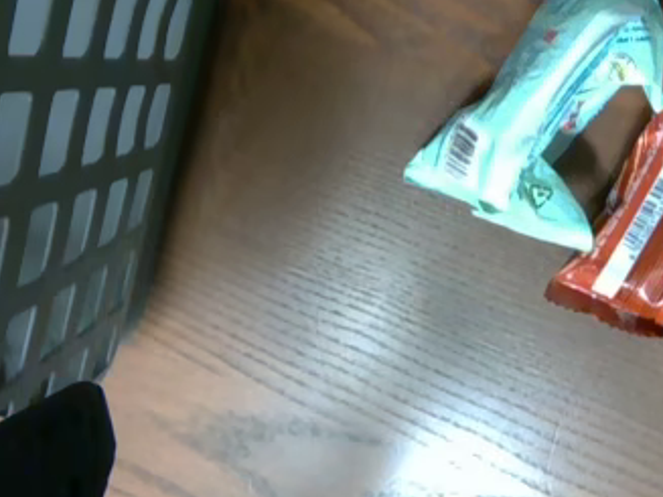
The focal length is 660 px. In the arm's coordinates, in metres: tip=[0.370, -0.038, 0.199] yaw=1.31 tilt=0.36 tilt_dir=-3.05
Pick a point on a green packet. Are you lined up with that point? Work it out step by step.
Green packet: pixel (591, 47)
Spot straight below the gripper: (477, 211)
Error right in the picture ≈ 0.042 m
Error up in the picture ≈ 0.069 m
Picture right, in the arm's axes = (cos(yaw), sin(yaw)) = (cos(1.31), sin(1.31)) = (0.258, 0.966)
Picture up, in the arm's axes = (-sin(yaw), cos(yaw)) = (-0.966, 0.258)
Move = error right × picture right + error up × picture up = 0.042 × (0.258, 0.966) + 0.069 × (-0.966, 0.258) = (-0.056, 0.058) m
Target = tip + move = (0.370, -0.038) + (-0.056, 0.058) = (0.314, 0.020) m
Length of the move = √((-0.056)² + 0.058²) = 0.081 m
Lined up (within 0.02 m)? 0.081 ≥ 0.02, so no
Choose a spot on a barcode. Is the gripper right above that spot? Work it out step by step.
Barcode: pixel (465, 138)
Spot straight below the gripper: (477, 211)
Error right in the picture ≈ -0.004 m
Error up in the picture ≈ 0.035 m
Picture right, in the arm's axes = (cos(yaw), sin(yaw)) = (cos(1.31), sin(1.31)) = (0.258, 0.966)
Picture up, in the arm's axes = (-sin(yaw), cos(yaw)) = (-0.966, 0.258)
Move = error right × picture right + error up × picture up = -0.004 × (0.258, 0.966) + 0.035 × (-0.966, 0.258) = (-0.035, 0.005) m
Target = tip + move = (0.370, -0.038) + (-0.035, 0.005) = (0.335, -0.033) m
Length of the move = √((-0.035)² + 0.005²) = 0.035 m
Lined up (within 0.02 m)? 0.035 ≥ 0.02, so no
